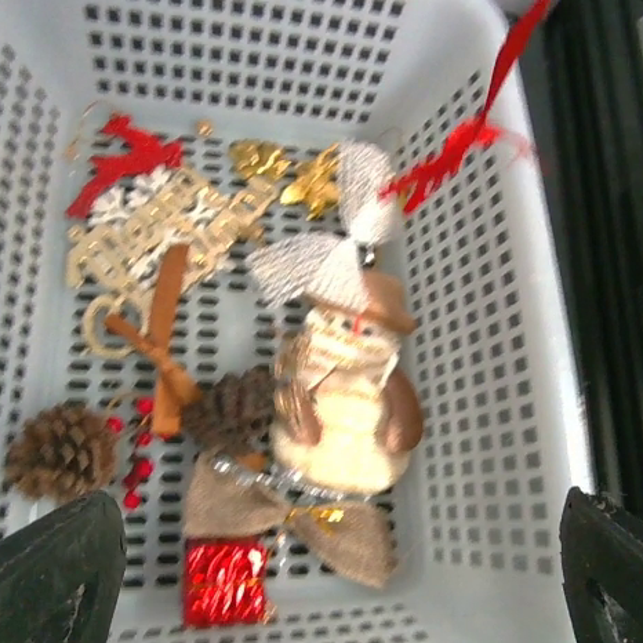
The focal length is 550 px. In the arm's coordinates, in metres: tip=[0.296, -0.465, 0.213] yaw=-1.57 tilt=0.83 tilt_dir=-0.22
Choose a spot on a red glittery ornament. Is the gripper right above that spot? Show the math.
Red glittery ornament: at (225, 571)
Where the gripper would land: (262, 530)
Error right in the picture ≈ -0.016 m
Error up in the picture ≈ -0.018 m
Picture right, in the arm's axes = (cos(yaw), sin(yaw)) = (cos(-1.57), sin(-1.57)) = (0.001, -1.000)
Picture up, in the arm's axes = (-sin(yaw), cos(yaw)) = (1.000, 0.001)
Move = error right × picture right + error up × picture up = -0.016 × (0.001, -1.000) + (-0.018) × (1.000, 0.001) = (-0.018, 0.016) m
Target = tip + move = (0.296, -0.465) + (-0.018, 0.016) = (0.278, -0.449) m
Length of the move = √((-0.018)² + 0.016²) = 0.024 m
Lined up (within 0.02 m)? 0.024 ≥ 0.02, so no
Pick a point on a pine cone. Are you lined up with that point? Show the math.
Pine cone: at (60, 458)
Where the gripper would land: (262, 530)
Error right in the picture ≈ -0.090 m
Error up in the picture ≈ 0.027 m
Picture right, in the arm's axes = (cos(yaw), sin(yaw)) = (cos(-1.57), sin(-1.57)) = (0.001, -1.000)
Picture up, in the arm's axes = (-sin(yaw), cos(yaw)) = (1.000, 0.001)
Move = error right × picture right + error up × picture up = -0.090 × (0.001, -1.000) + 0.027 × (1.000, 0.001) = (0.027, 0.090) m
Target = tip + move = (0.296, -0.465) + (0.027, 0.090) = (0.323, -0.375) m
Length of the move = √(0.027² + 0.090²) = 0.094 m
Lined up (within 0.02 m)? 0.094 ≥ 0.02, so no
